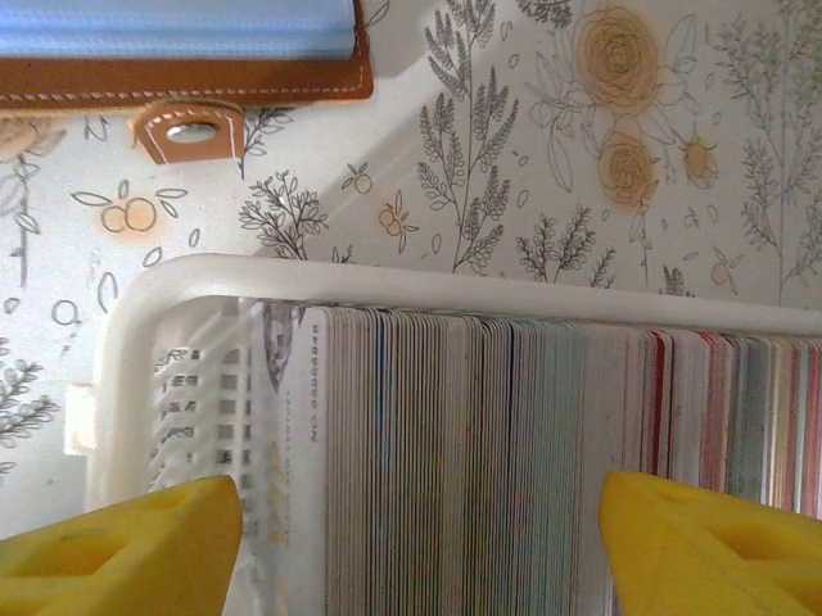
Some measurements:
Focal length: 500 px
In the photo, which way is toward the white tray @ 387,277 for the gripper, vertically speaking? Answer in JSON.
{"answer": "up"}

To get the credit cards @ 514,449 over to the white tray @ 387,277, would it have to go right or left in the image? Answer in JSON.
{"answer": "left"}

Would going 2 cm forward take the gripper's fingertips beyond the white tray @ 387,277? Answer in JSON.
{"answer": false}

